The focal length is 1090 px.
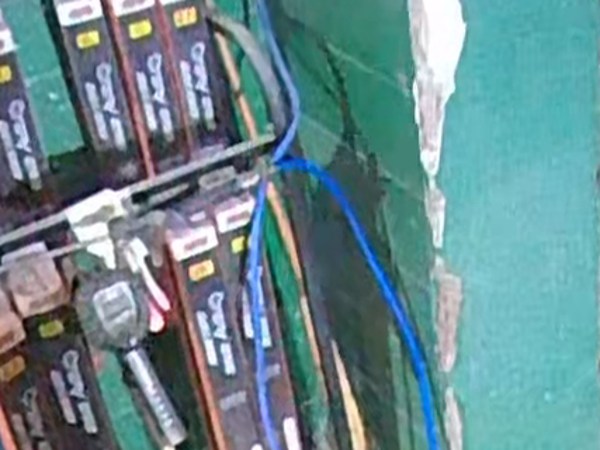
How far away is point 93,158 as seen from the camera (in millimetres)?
1683

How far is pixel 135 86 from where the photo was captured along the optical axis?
5.407 ft

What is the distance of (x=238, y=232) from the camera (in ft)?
4.87

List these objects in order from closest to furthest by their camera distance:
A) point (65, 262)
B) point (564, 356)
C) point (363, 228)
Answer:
point (65, 262), point (363, 228), point (564, 356)

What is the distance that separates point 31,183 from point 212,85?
0.31m

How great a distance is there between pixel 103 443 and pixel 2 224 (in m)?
0.34

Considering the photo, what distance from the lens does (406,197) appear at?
1594 mm

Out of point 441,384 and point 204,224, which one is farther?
point 441,384

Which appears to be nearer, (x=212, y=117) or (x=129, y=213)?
(x=129, y=213)

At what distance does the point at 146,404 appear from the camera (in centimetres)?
139.5

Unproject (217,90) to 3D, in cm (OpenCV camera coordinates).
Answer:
(-12.9, -21.0, 170.4)

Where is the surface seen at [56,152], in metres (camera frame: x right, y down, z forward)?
(-0.365, -0.109, 1.654)

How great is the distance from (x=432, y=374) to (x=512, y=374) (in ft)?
0.45

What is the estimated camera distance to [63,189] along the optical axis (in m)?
1.65

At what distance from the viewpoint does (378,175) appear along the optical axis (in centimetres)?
159.8

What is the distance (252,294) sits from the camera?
61.33 inches

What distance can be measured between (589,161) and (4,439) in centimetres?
89.6

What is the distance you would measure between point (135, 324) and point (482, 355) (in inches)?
23.51

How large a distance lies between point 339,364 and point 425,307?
0.29 meters

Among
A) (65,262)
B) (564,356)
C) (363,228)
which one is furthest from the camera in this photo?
(564,356)

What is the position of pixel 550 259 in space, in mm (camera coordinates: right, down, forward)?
(387, 53, 1681)

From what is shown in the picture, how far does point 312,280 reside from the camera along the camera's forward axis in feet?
5.74

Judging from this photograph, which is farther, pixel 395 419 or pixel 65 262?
pixel 395 419
